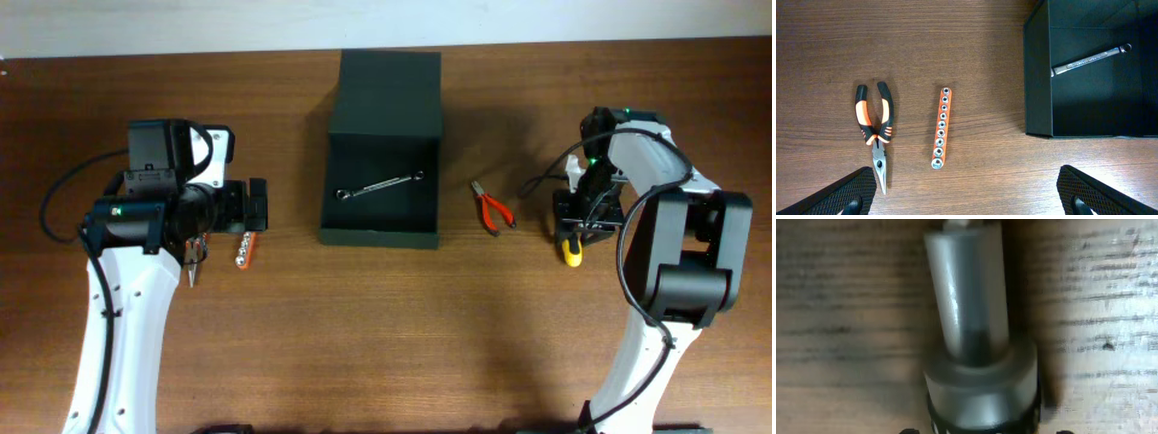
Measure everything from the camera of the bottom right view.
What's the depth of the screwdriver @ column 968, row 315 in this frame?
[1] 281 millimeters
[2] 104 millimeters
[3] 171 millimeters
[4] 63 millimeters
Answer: [4]
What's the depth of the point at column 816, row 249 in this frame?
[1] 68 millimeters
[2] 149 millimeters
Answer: [1]
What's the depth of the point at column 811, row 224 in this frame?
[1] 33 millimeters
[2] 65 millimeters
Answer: [2]
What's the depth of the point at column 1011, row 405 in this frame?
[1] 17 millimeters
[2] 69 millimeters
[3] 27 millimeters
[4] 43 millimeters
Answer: [2]
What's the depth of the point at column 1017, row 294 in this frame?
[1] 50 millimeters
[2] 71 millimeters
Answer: [2]
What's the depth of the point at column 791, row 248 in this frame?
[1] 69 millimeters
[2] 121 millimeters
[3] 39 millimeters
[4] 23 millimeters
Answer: [1]
